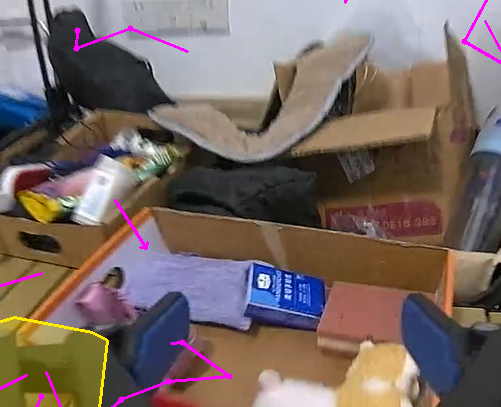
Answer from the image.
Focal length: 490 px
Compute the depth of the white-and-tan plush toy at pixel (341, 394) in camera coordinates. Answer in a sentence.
The white-and-tan plush toy at pixel (341, 394) sits about 326mm away.
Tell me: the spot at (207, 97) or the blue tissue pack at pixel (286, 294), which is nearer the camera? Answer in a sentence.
The blue tissue pack at pixel (286, 294) is nearer.
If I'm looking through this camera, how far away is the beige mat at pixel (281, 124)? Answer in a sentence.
The beige mat at pixel (281, 124) sits about 617mm away.
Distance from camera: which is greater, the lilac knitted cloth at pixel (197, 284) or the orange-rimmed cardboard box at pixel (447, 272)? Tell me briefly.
The lilac knitted cloth.
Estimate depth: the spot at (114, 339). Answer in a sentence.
The depth is 97mm.
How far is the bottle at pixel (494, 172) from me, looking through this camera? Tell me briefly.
542mm or so.
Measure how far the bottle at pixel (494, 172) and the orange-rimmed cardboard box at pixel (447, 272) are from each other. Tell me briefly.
Approximately 213mm.
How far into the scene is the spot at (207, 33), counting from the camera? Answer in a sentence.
I'd say 1001mm.
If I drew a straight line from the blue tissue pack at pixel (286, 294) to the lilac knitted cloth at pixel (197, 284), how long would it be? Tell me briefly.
Roughly 89mm.
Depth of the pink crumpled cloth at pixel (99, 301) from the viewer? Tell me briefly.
About 402mm from the camera.
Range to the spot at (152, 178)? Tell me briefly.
607mm, roughly.
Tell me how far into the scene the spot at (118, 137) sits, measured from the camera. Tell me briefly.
Depth: 797mm.
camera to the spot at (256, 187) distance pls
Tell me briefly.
Roughly 541mm.
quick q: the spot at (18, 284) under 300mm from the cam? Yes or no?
no
